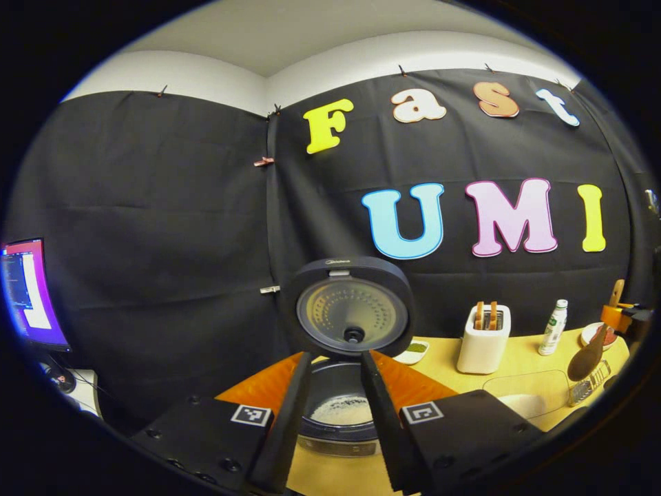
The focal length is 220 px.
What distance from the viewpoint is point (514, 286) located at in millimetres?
594

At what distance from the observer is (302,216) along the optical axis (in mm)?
1044

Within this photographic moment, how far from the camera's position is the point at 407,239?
81.4 cm

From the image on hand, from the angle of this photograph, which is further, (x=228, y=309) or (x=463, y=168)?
(x=228, y=309)

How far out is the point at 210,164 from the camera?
33.14 inches

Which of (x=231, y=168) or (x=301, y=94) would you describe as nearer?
(x=231, y=168)

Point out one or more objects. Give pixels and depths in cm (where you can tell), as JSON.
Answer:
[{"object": "spoon", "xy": [585, 359]}, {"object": "lid", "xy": [350, 306], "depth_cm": 39.7}, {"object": "clear container", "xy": [529, 392]}, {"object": "rice cooker", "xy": [339, 414], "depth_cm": 35.7}]

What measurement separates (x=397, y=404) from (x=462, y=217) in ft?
2.648

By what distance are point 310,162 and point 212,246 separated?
2.113 ft

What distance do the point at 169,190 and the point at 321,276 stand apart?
77.0cm

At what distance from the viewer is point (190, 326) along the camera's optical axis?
0.689m

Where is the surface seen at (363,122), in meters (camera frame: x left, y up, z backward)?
(-0.151, 0.666, -0.864)

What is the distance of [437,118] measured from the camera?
692 mm

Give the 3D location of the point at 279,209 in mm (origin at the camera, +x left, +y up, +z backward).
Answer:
(267, 229, -1122)

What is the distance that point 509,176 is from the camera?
22.82 inches

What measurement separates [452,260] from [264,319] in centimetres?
90.4

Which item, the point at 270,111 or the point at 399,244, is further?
the point at 270,111

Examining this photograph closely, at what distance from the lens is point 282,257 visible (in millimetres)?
1112
